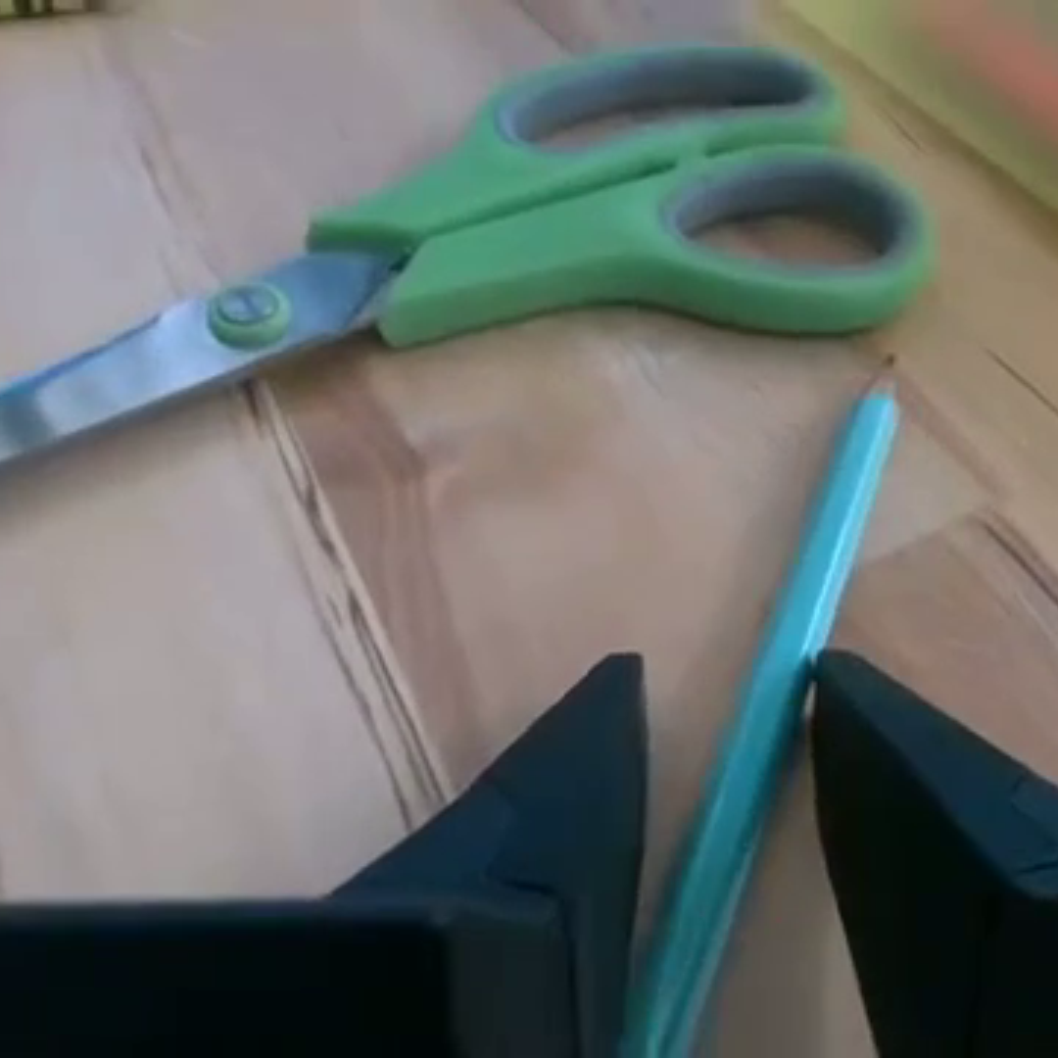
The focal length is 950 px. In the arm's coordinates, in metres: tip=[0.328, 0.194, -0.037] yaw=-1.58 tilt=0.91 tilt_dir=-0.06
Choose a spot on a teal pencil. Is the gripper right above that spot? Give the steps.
Teal pencil: pixel (803, 601)
Spot straight below the gripper: (722, 692)
Offset right in the picture ~ 0.009 m
Offset up in the picture ~ 0.009 m
Picture right, in the arm's axes = (cos(yaw), sin(yaw)) = (cos(-1.58), sin(-1.58)) = (-0.009, -1.000)
Picture up, in the arm's axes = (-sin(yaw), cos(yaw)) = (1.000, -0.009)
Move = offset right * picture right + offset up * picture up = 0.009 * (-0.009, -1.000) + 0.009 * (1.000, -0.009) = (0.009, -0.009) m
New position = tip + move = (0.328, 0.194) + (0.009, -0.009) = (0.337, 0.185) m
Length of the move = sqrt(0.009**2 + (-0.009)**2) = 0.013 m
Lined up (within 0.02 m)? 0.013 < 0.02, so yes
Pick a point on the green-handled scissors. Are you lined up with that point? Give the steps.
Green-handled scissors: pixel (551, 239)
Spot straight below the gripper: (722, 692)
Offset right in the picture ~ -0.023 m
Offset up in the picture ~ 0.069 m
Picture right, in the arm's axes = (cos(yaw), sin(yaw)) = (cos(-1.58), sin(-1.58)) = (-0.009, -1.000)
Picture up, in the arm's axes = (-sin(yaw), cos(yaw)) = (1.000, -0.009)
Move = offset right * picture right + offset up * picture up = -0.023 * (-0.009, -1.000) + 0.069 * (1.000, -0.009) = (0.069, 0.022) m
New position = tip + move = (0.328, 0.194) + (0.069, 0.022) = (0.397, 0.216) m
Length of the move = sqrt(0.069**2 + 0.022**2) = 0.072 m
Lined up (within 0.02 m)? 0.072 >= 0.02, so no
